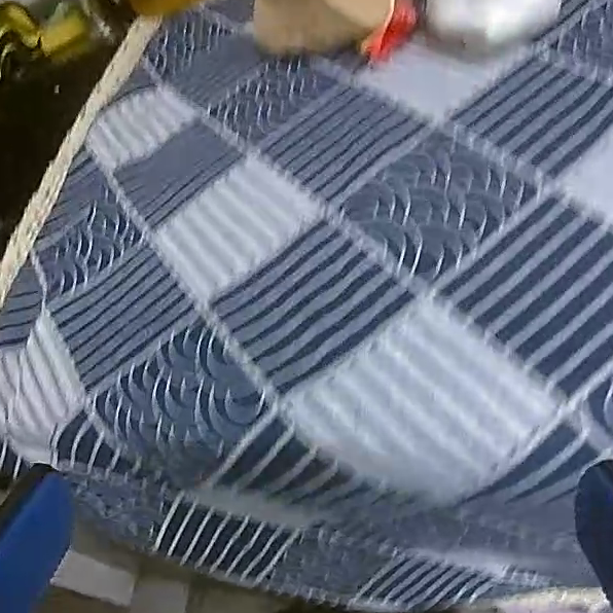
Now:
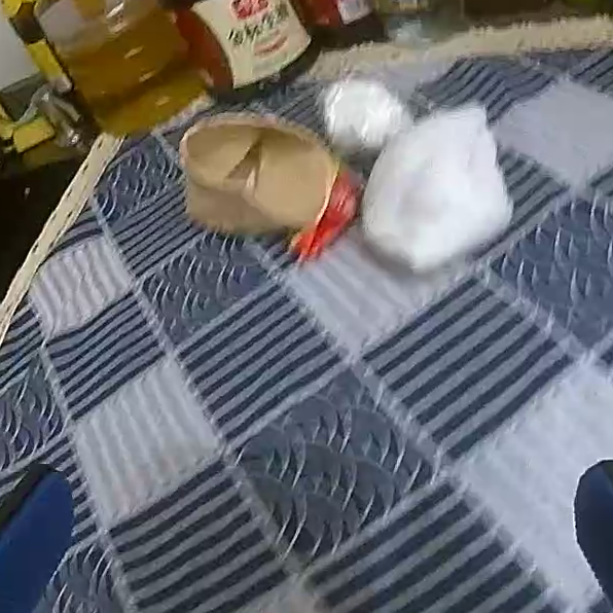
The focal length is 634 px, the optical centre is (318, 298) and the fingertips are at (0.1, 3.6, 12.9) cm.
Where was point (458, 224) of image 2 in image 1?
[521, 0]
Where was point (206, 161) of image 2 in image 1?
out of view
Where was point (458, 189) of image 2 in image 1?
out of view
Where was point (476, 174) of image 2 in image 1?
out of view
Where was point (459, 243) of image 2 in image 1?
[521, 23]
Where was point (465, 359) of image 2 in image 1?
[543, 108]
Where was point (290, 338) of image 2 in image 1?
[373, 118]
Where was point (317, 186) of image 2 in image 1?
out of view
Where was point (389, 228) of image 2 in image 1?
[458, 14]
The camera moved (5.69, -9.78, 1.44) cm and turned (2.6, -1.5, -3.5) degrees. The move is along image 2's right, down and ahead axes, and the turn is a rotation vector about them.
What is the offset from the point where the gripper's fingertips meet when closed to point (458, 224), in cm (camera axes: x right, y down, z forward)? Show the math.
Match in image 1: (521, 0)
Lens distortion: too large to triangulate
Estimated depth ~ 27.2 cm
Right of the camera = (x - centre x) * depth / focal length = (458 - 318) * 27.2 / 634 = 6.0 cm
Down from the camera = (y - centre y) * depth / focal length = (224 - 298) * 27.2 / 634 = -3.2 cm
From the fingertips = (right, down, depth) - fingertips = (6.0, -3.2, 27.2) - (0.1, 3.6, 12.9) = (5.9, -6.8, 14.3) cm
Between the fingers? no
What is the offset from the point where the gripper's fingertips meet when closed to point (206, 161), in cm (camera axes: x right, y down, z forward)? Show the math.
Match in image 1: out of view, so can't triangulate
Estimated depth ~ 32.8 cm
Right of the camera ~ -6.0 cm
Down from the camera ~ -7.3 cm
From the fingertips = (right, down, depth) - fingertips = (-6.0, -7.3, 32.8) - (0.1, 3.6, 12.9) = (-6.1, -10.9, 19.9) cm
Between the fingers? no
